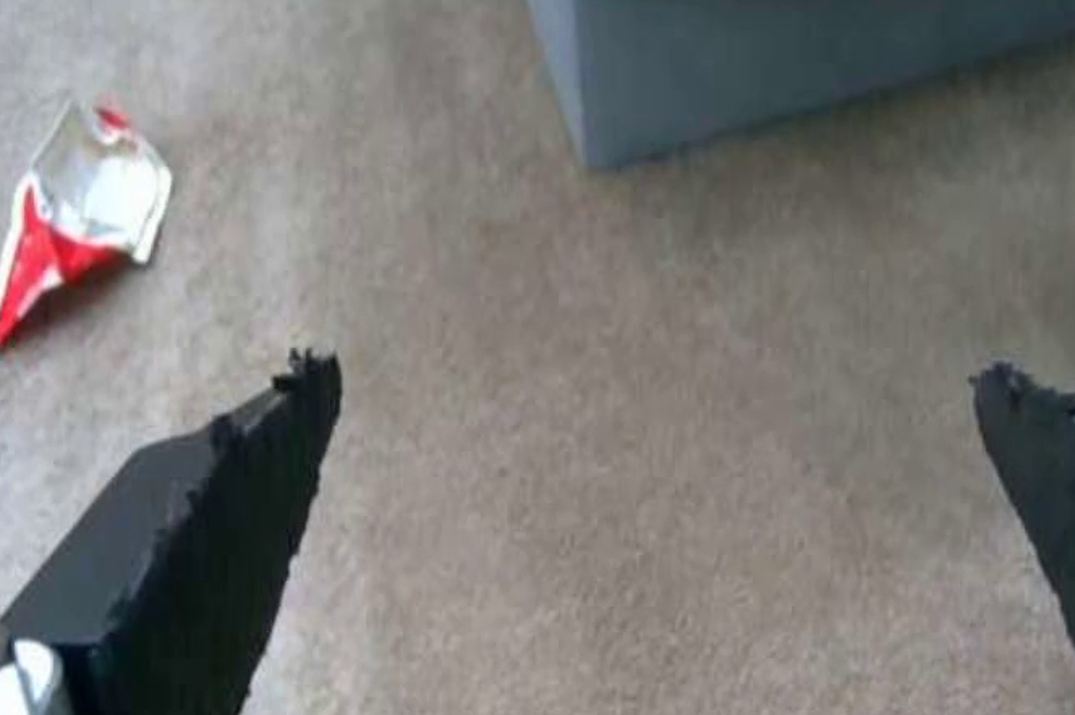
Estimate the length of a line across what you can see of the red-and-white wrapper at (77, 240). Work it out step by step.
Real size ≈ 10.3 cm
Opposite edges: (9, 221), (149, 261)
Size in pixels = √((149 − 9)² + (261 − 221)²) = 146 px
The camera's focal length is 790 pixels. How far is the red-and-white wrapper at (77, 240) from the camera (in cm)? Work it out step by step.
Distance from the camera = focal length × real size / size in pixels = 790 × 10.3 / 146 = 55.7 cm
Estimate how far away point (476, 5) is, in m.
0.67
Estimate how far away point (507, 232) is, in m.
0.54
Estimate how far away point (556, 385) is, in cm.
47.4
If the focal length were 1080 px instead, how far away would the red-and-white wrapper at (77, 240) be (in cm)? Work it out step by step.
Distance from the camera = focal length × real size / size in pixels = 1080 × 10.3 / 146 = 76.2 cm
